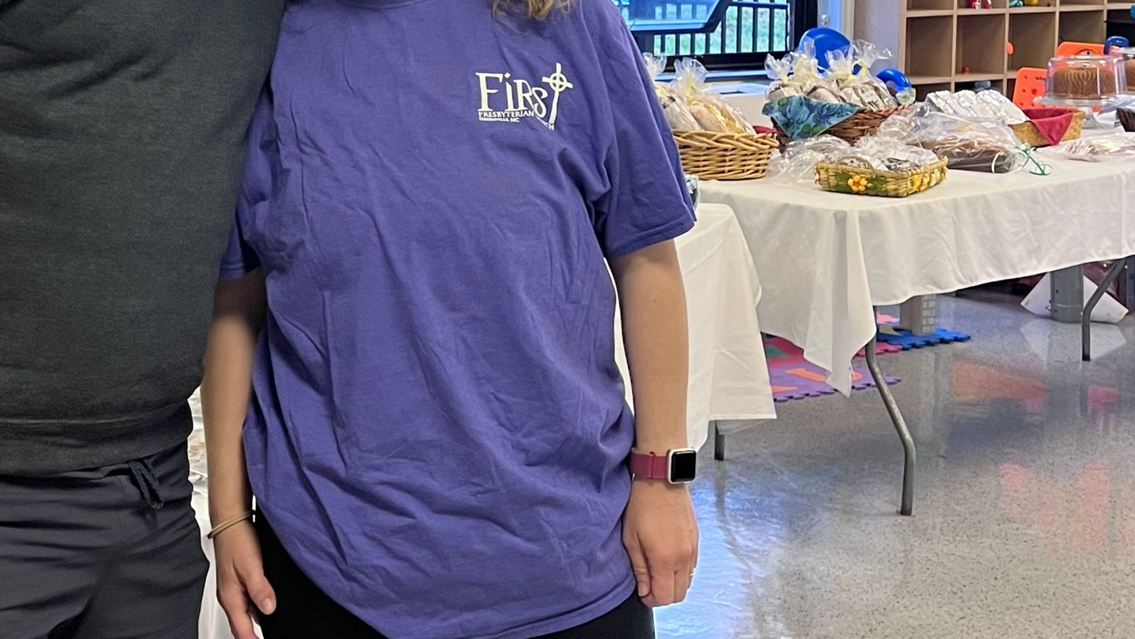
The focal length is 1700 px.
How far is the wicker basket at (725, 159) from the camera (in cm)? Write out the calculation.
Opposite edges: (677, 146), (777, 149)
Physical span ≈ 23.8 cm
Span in pixels = sqrt((777 - 677)^2 + (149 - 146)^2) = 100 px
Depth = focal length * physical span / span in pixels = 1700 * 23.8 / 100 = 404.6 cm
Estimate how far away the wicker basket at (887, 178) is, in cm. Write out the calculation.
Opposite edges: (816, 179), (945, 176)
Physical span ≈ 29.5 cm
Span in pixels = sqrt((945 - 816)^2 + (179 - 176)^2) = 129 px
Depth = focal length * physical span / span in pixels = 1700 * 29.5 / 129 = 388.8 cm
